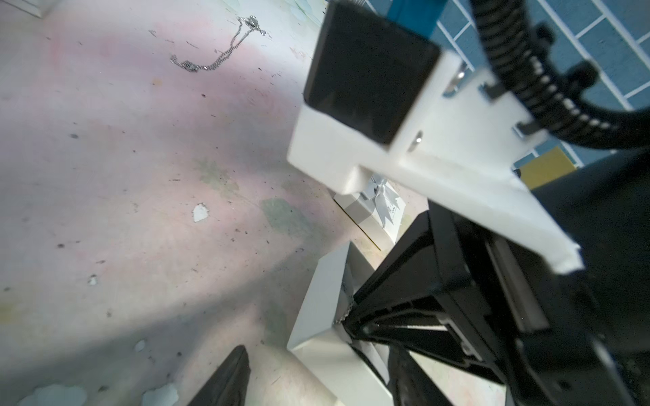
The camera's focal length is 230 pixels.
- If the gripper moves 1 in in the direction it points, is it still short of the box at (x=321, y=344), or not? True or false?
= False
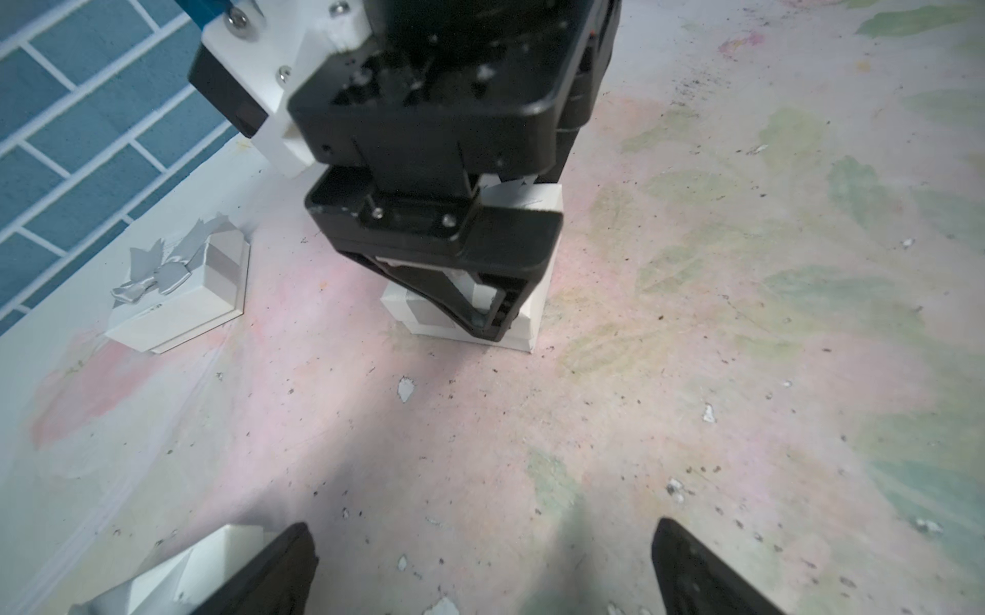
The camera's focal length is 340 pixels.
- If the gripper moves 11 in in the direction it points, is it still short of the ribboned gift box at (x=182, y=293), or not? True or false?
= False
